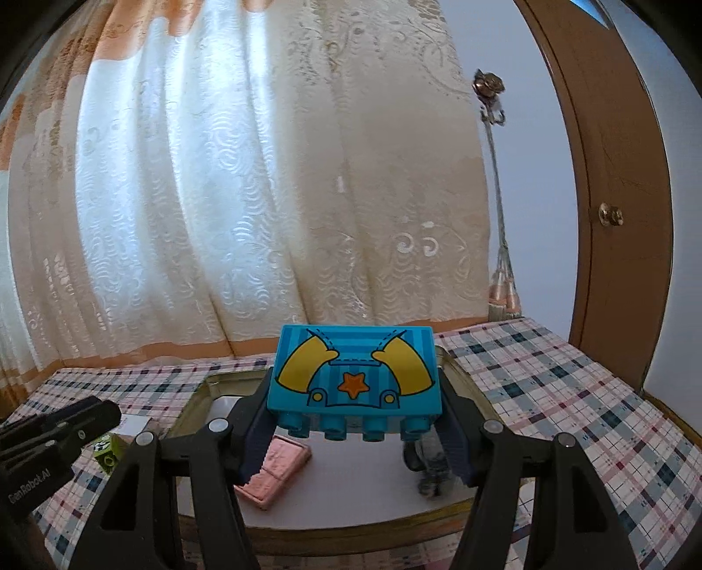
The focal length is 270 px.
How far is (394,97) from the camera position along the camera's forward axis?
29.5cm

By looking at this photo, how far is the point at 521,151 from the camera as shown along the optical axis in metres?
0.40

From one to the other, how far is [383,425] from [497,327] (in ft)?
1.35

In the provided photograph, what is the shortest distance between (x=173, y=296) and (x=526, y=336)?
0.59 metres

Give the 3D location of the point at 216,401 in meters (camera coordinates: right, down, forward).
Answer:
(-0.171, 0.124, 0.289)

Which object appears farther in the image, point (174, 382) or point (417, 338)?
point (174, 382)

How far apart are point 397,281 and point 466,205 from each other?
160mm

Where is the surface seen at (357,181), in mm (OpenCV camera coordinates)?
(4, -165, 344)

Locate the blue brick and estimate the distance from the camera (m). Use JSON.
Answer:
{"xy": [356, 373], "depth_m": 0.096}

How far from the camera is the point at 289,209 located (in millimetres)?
367

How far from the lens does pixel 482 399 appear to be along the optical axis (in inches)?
8.02

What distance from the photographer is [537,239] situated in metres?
0.46

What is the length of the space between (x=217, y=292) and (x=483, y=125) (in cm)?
56.1

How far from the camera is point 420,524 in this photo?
0.373ft

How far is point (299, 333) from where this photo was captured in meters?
0.11

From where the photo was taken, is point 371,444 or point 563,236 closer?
point 371,444

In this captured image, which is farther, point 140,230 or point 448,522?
point 140,230

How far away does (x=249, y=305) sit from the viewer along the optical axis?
400 mm
